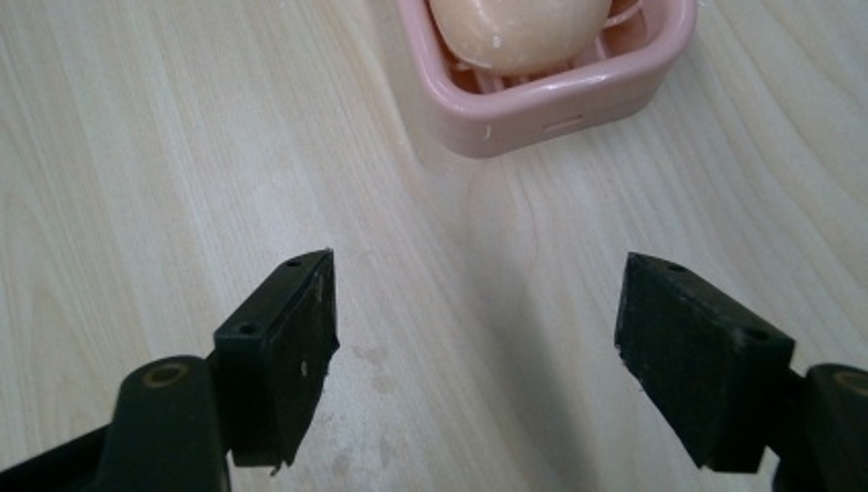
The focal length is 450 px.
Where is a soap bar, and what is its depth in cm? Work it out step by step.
Position in the image: (510, 35)
Edges: (445, 37), (594, 37)
Apparent span = 594 - 445 = 149 px
Physical span ≈ 4.4 cm
Depth = focal length * physical span / apparent span = 450 * 4.4 / 149 = 13.3 cm
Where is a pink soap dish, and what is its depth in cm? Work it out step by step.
Position in the image: (496, 115)
Edges: (420, 78), (662, 78)
Apparent span = 662 - 420 = 242 px
Physical span ≈ 7.5 cm
Depth = focal length * physical span / apparent span = 450 * 7.5 / 242 = 13.9 cm
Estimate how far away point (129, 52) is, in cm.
18.4
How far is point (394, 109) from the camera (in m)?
0.169
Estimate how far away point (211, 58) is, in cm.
18.0
